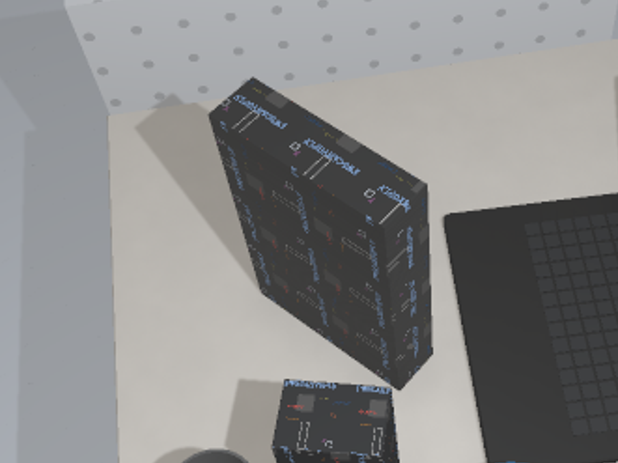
<question>Give an estimate of the distance between the box at pixel column 338, row 450 and point column 447, row 331. Write numbers in words.</question>
<answer>twenty-eight centimetres</answer>
<question>What distance separates the box at pixel column 338, row 450 from the camera? Write numbers in words.</question>
<answer>eighty-two centimetres</answer>
<question>Tell me the distance from the camera to point column 510, row 206. Write numbers in words.</question>
<answer>one hundred fourteen centimetres</answer>
<question>Is the separation between point column 189, row 187 and the camera under 200 centimetres? Return a boolean.</question>
<answer>true</answer>
<question>please estimate depth for point column 602, row 409
Write numbers in words.</question>
<answer>ninety-eight centimetres</answer>
<question>Find the distance between point column 602, row 409 and point column 189, row 187. Write numbers in words.</question>
<answer>fifty-five centimetres</answer>
<question>How far away does point column 447, row 331 sit from the point where this was shot? Write numbers in words.</question>
<answer>one hundred seven centimetres</answer>
<question>Who's farther from the camera here, point column 579, row 282 or point column 322, row 389?</question>
<answer>point column 579, row 282</answer>
